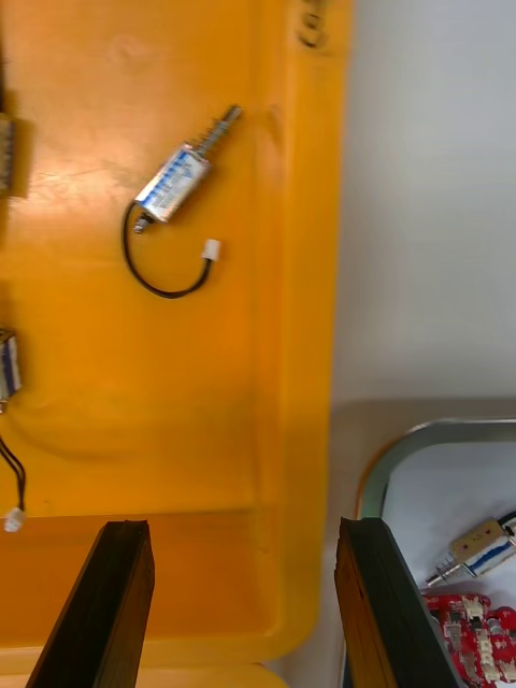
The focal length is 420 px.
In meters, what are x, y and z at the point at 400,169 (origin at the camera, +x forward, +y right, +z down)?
(0.178, 0.065, -0.070)

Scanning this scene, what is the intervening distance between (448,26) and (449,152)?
4.6 centimetres

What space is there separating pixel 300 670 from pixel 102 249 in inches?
11.24

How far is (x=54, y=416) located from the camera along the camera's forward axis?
204 mm

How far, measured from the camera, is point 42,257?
180mm

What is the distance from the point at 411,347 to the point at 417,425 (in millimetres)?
43

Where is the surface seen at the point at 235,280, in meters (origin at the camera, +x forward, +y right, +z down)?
(0.187, -0.005, -0.024)

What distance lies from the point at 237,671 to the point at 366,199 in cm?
20.5

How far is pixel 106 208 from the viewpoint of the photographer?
17.5 centimetres

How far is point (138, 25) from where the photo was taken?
155mm

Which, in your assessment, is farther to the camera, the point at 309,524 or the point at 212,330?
the point at 212,330

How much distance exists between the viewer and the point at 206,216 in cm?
17.8

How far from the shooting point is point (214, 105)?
0.17 metres

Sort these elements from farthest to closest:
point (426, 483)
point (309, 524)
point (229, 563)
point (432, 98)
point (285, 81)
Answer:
1. point (426, 483)
2. point (229, 563)
3. point (432, 98)
4. point (309, 524)
5. point (285, 81)

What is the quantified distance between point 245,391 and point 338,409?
0.157 feet

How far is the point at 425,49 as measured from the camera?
6.48 inches

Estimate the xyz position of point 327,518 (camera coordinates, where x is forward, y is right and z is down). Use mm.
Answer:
(233, 44, 102)

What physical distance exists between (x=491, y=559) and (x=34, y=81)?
31.3 cm

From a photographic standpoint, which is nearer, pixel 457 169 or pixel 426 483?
pixel 457 169

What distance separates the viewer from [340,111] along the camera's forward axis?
11.6cm

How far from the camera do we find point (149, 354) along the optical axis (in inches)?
7.72

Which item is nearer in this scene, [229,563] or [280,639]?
[280,639]

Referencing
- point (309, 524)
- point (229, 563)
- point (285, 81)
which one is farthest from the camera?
point (229, 563)
